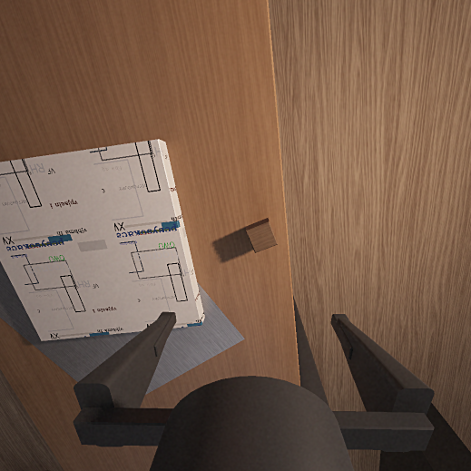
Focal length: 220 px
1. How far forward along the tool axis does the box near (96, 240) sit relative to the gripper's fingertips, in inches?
Around 6.4 in to go.
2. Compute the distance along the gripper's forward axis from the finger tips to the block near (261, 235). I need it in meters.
0.153 m from the fingertips.
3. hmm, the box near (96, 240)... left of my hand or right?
Left, that's it.
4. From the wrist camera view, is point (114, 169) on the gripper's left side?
yes
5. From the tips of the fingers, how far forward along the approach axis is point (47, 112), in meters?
Looks like 0.189 m.
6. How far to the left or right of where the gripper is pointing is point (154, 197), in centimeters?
Something like 12.5 cm left.
